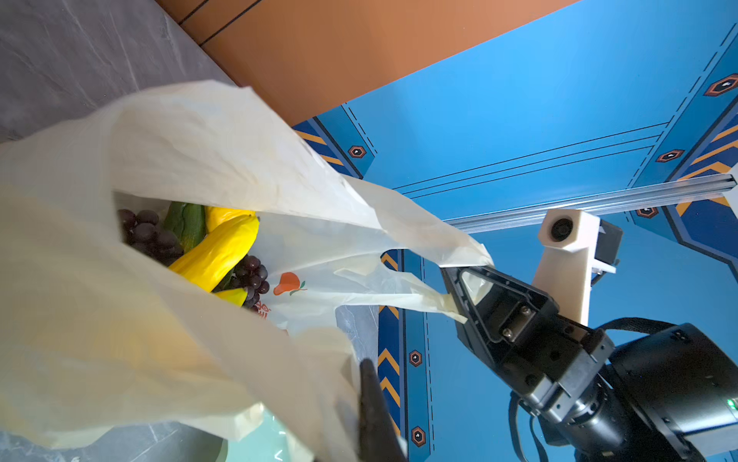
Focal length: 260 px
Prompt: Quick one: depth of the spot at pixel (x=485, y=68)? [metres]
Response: 0.457m.

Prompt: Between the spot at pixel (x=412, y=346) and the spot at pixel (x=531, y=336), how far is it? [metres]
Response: 0.748m.

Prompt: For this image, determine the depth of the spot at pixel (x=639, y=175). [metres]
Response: 0.677m.

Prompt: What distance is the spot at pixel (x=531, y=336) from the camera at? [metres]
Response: 0.190m.

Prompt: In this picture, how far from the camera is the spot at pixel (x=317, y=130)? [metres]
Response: 0.602m.

